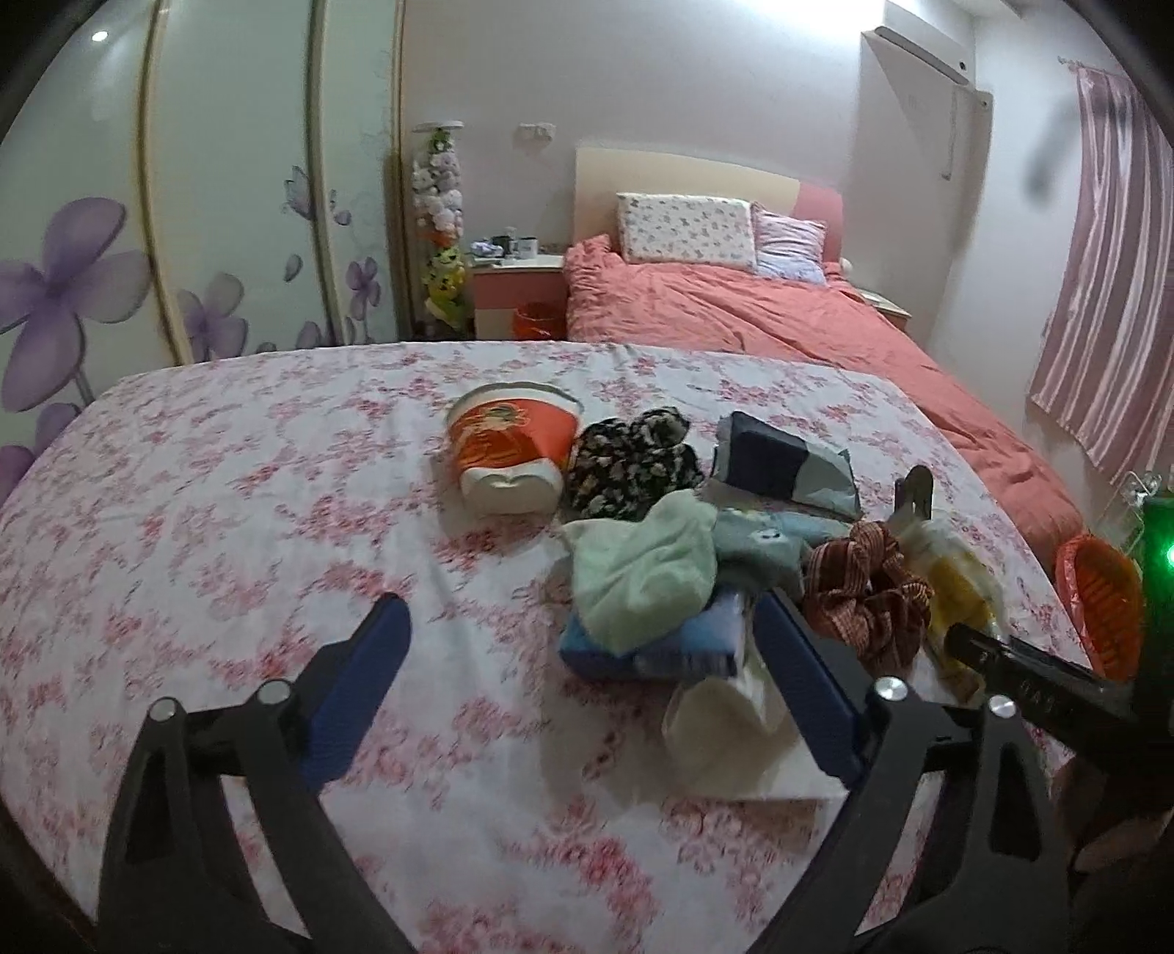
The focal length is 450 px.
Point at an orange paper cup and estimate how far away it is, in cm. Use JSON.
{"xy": [509, 451], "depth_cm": 25.7}
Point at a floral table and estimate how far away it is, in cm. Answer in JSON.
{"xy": [219, 514], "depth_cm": 23.9}
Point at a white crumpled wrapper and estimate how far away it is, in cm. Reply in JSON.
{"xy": [734, 727], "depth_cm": 14.5}
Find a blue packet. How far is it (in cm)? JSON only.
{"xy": [661, 648], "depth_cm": 15.7}
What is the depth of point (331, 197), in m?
1.167
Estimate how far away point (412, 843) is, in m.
0.118
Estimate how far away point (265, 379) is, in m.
0.394
